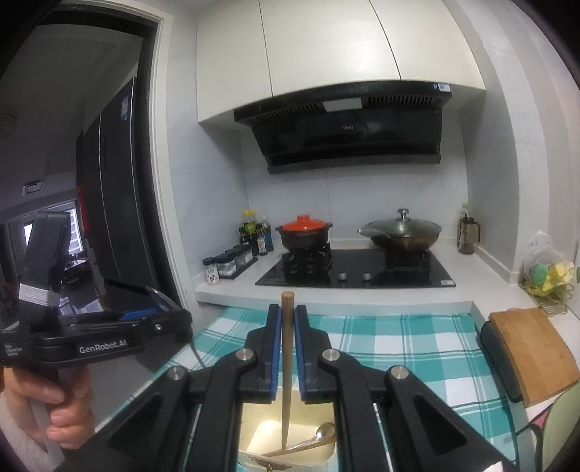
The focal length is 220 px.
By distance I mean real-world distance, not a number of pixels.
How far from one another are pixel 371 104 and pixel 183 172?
0.809 meters

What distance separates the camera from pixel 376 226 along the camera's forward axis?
0.829 meters

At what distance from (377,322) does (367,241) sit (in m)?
0.606

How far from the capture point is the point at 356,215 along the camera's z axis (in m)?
1.107

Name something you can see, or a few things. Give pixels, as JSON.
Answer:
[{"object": "wooden chopstick", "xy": [286, 363]}, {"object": "wooden cutting board", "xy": [533, 348]}]

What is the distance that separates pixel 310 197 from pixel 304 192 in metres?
0.041

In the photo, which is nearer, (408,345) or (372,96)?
(408,345)

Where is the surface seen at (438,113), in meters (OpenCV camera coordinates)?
(0.638, -0.573, 0.632)

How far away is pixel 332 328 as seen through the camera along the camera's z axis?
0.611m

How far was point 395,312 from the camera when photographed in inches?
23.24

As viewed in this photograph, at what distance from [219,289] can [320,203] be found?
0.673 meters

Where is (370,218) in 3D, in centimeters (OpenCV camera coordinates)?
(43.6, -17.1, 108.4)

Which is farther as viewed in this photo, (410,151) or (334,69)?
(410,151)

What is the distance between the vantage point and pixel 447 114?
0.754 meters

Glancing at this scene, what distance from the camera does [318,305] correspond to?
2.208 feet

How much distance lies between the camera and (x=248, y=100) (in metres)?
0.736

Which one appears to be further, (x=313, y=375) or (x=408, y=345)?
(x=408, y=345)

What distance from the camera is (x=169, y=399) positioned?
0.167 ft
